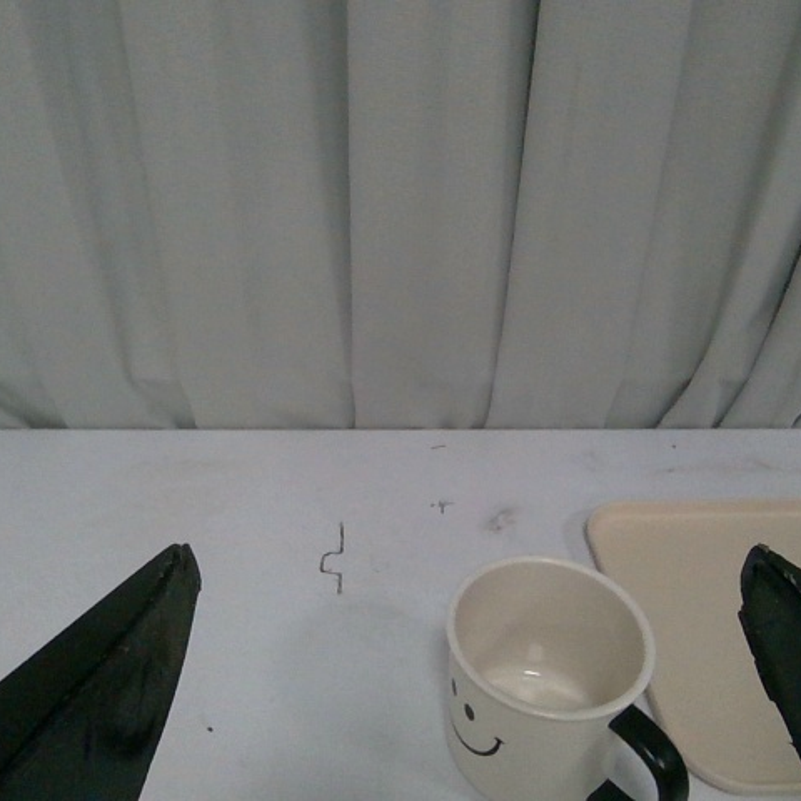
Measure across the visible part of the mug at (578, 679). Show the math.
Physical size: about 8.8 cm
Edge pixels: (449, 679), (649, 679)
Size in pixels = 649 - 449 = 200 px
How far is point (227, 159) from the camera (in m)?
0.448
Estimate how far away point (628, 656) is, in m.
0.319
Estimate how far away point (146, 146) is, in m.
0.439
